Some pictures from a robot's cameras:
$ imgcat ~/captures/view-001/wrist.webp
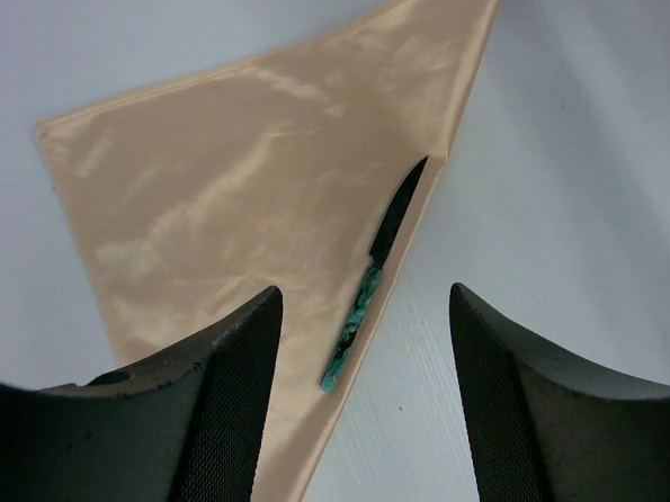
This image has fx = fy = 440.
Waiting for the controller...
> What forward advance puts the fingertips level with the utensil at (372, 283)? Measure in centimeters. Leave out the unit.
14.3
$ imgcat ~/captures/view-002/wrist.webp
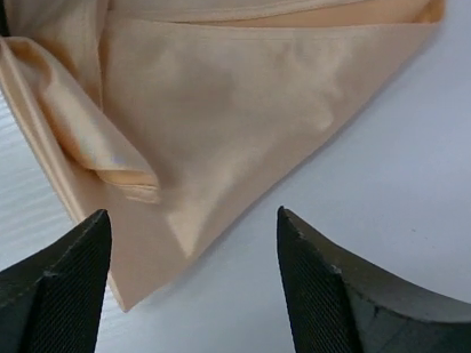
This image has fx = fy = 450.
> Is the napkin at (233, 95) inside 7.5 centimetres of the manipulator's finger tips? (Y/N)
N
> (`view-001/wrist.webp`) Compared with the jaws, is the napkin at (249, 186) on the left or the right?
left
